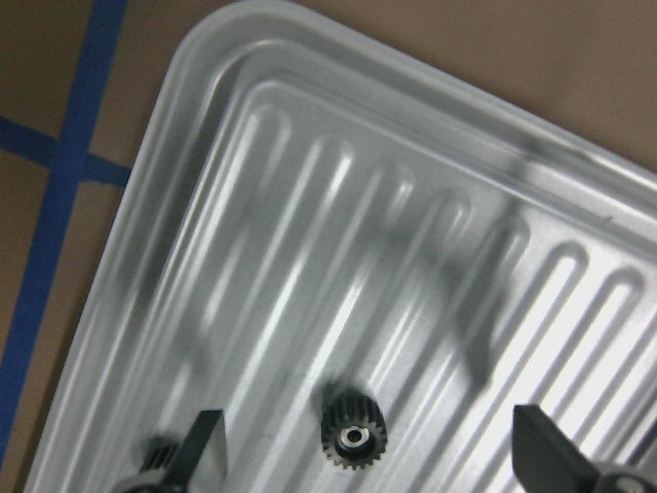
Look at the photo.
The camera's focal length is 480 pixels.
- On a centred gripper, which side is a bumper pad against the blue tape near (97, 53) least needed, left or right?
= right
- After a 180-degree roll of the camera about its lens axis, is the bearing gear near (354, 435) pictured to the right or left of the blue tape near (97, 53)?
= left
